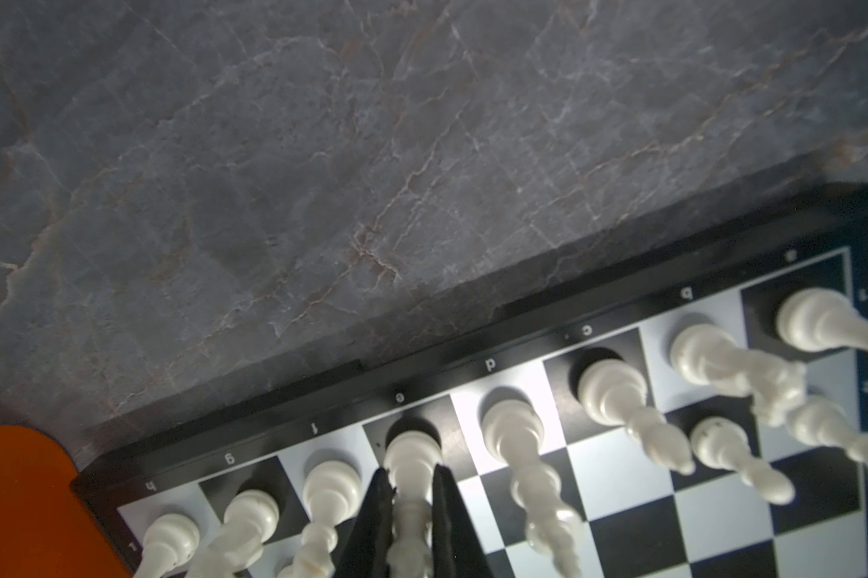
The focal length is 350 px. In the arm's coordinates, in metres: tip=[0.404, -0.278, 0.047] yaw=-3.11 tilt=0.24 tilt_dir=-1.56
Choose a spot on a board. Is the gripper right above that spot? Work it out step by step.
Board: at (676, 530)
Where the gripper would land: (411, 486)
Offset right in the picture: about 0.097 m
Offset up in the picture: about -0.038 m
Picture right, in the arm's axes = (cos(yaw), sin(yaw)) = (cos(-3.11), sin(-3.11)) = (-1.000, -0.032)
Picture up, in the arm's axes = (-sin(yaw), cos(yaw)) = (0.032, -1.000)
Move = offset right * picture right + offset up * picture up = 0.097 * (-1.000, -0.032) + (-0.038) * (0.032, -1.000) = (-0.098, 0.035) m
Target = tip + move = (0.404, -0.278) + (-0.098, 0.035) = (0.306, -0.243) m
Length of the move = sqrt((-0.098)^2 + 0.035^2) = 0.104 m
Lined up (within 0.02 m)? 0.104 >= 0.02, so no
